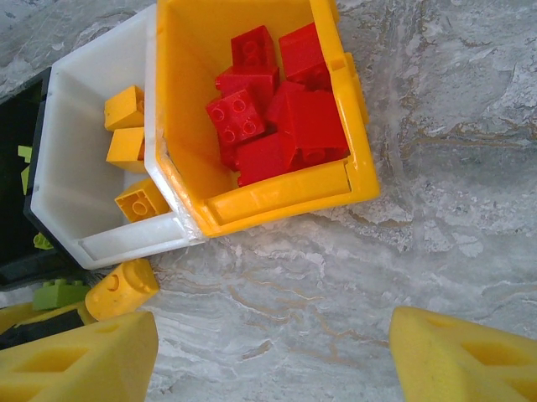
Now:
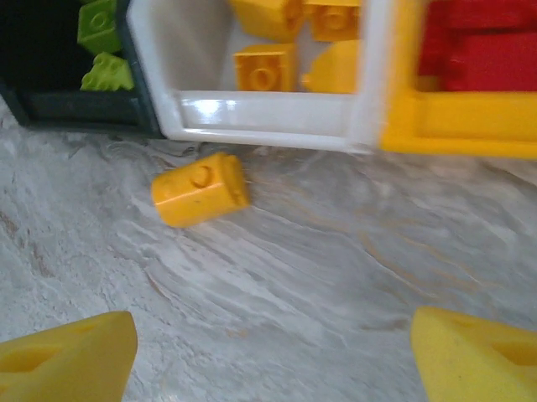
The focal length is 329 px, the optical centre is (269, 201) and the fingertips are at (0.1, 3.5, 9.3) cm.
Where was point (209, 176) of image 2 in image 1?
[117, 281]
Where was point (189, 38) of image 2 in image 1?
[84, 199]
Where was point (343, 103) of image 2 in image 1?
[171, 218]
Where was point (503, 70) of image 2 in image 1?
[261, 163]
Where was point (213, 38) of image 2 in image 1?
[106, 189]
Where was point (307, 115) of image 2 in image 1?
[159, 231]
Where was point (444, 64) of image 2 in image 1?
[236, 166]
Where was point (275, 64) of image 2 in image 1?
[143, 196]
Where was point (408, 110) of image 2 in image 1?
[205, 211]
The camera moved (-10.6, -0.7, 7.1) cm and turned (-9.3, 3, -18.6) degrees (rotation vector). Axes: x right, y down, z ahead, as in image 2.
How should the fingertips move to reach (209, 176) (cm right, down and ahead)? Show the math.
Match in image 1: (117, 281)
Lens distortion: small
Corrected for the turn = (117, 281) rotated by (9.3, -3, 18.6) degrees = (89, 173)
Shift in x = 89 − 209 = -120 px
Pixels from centre = 89 − 269 = -180 px
Depth = (focal length × move right − pixels from centre × move ahead) ÷ shift = (329 × (-10.6) − (-180) × 7.1) ÷ (-120) = (-3487.4 − (-1278)) ÷ (-120) = -2209.4 ÷ (-120) = 18.4 cm
Right of the camera = (x − centre x) × depth ÷ focal length = (209 − 269) × 18.4 ÷ 329 = -3.4 cm
Down from the camera = (y − centre y) × depth ÷ focal length = (176 − 201) × 18.4 ÷ 329 = -1.4 cm
Offset = (right, down, depth) − fingertips = (-3.4, -1.4, 18.4) − (0.1, 3.5, 9.3) = (-3.5, -4.9, 9.1) cm
Between the fingers? no
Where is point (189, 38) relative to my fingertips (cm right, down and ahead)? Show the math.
Match in image 1: (84, 199)
Lens distortion: small
Corrected for the turn = (84, 199) rotated by (9.3, -3, 18.6) degrees = (75, 79)
Shift in x = 75 − 189 = -114 px
Pixels from centre = 75 − 269 = -194 px
Depth = (focal length × move right − pixels from centre × move ahead) ÷ shift = (329 × (-10.6) − (-194) × 7.1) ÷ (-114) = (-3487.4 − (-1377.4)) ÷ (-114) = -2110 ÷ (-114) = 18.5 cm
Right of the camera ≈ -4.6 cm
Down from the camera ≈ -9.3 cm
Offset = (right, down, depth) − fingertips = (-4.6, -9.3, 18.5) − (0.1, 3.5, 9.3) = (-4.7, -12.8, 9.2) cm
Between the fingers? no
